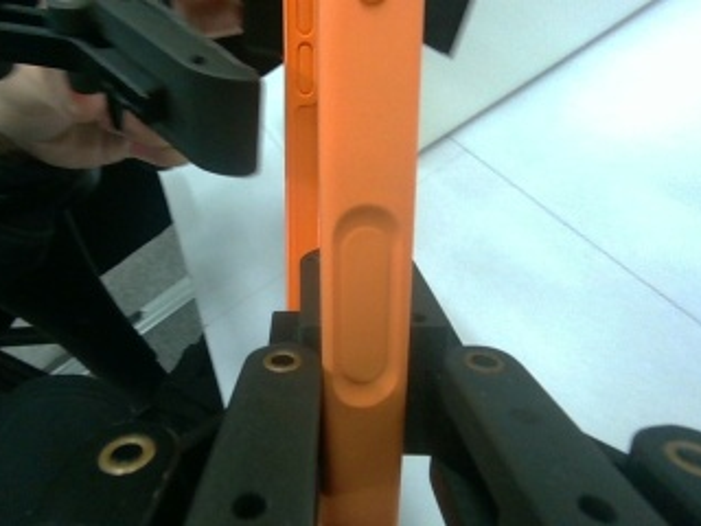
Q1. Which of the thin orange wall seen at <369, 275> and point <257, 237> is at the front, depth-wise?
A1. The thin orange wall seen at <369, 275>.

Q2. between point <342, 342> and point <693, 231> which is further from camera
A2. Point <693, 231>.

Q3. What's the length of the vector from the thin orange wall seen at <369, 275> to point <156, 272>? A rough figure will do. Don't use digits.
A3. Sixty-one inches.

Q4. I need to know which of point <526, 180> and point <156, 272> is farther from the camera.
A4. Point <156, 272>.

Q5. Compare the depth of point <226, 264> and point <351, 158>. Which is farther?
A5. Point <226, 264>.

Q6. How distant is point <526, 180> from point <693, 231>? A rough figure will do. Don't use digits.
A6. Three inches.

